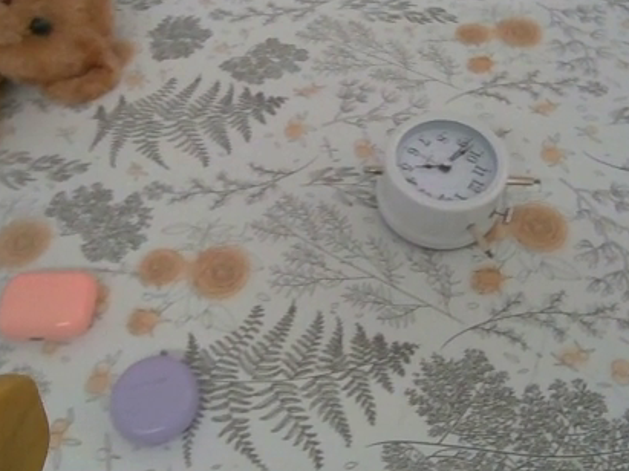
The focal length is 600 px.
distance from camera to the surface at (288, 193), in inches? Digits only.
17.3
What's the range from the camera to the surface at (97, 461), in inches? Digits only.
13.9
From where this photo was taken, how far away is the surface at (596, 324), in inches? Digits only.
14.4
